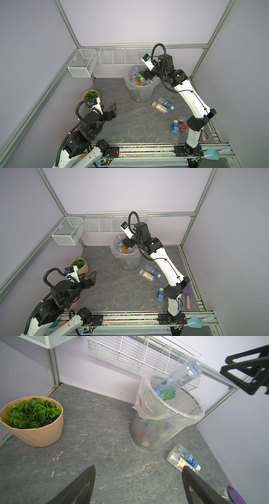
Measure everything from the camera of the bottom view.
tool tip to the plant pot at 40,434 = 0.35 meters
